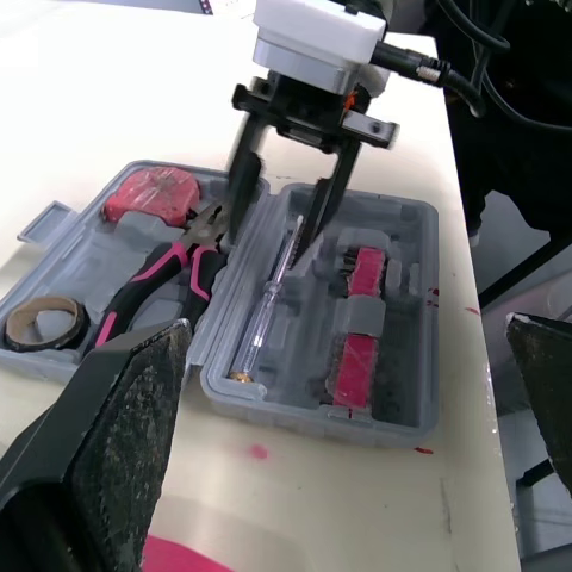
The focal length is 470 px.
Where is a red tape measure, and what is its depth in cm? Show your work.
Pixel: (151, 196)
Edges: (115, 192), (199, 199)
Apparent size = √((199 - 115)² + (199 - 192)²) = 84 px
Actual size ≈ 6.0 cm
Depth = focal length × actual size / apparent size = 470 × 6.0 / 84 = 33.6 cm
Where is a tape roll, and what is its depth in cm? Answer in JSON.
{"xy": [44, 322], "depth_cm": 25.4}
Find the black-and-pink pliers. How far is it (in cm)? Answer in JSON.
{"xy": [156, 286], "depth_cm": 28.0}
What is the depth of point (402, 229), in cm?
34.5
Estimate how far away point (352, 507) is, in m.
0.211
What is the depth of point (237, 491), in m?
0.212
